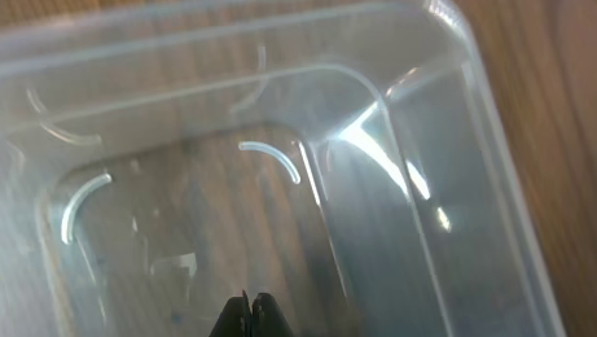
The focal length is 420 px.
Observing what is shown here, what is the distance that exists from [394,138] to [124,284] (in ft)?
0.450

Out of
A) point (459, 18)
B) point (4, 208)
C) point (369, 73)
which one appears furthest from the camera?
point (459, 18)

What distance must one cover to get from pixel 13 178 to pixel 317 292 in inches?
5.29

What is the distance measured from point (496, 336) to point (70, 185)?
0.208 meters

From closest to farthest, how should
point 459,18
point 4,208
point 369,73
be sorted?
point 4,208 < point 369,73 < point 459,18

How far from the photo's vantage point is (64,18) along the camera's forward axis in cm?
16.4

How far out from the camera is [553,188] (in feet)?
0.757

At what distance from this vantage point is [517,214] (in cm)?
22.3

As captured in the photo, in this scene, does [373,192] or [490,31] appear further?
[490,31]

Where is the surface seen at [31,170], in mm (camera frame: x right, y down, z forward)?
(-105, 1, 154)

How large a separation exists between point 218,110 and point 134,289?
82 millimetres

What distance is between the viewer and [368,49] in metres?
0.203

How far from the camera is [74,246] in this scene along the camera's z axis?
15.7 cm

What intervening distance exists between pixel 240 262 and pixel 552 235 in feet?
0.532

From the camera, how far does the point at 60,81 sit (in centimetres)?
16.1

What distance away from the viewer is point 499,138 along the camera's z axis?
223mm

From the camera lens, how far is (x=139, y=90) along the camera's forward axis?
0.170 m

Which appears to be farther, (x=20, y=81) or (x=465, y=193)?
(x=465, y=193)

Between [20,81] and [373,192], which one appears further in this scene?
[373,192]

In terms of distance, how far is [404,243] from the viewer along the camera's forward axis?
20.3 cm

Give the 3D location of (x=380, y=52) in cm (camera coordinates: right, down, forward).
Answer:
(3.8, -5.5, 20.5)

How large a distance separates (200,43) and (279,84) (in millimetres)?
39

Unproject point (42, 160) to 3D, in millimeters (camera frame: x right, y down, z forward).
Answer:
(-102, -3, 156)
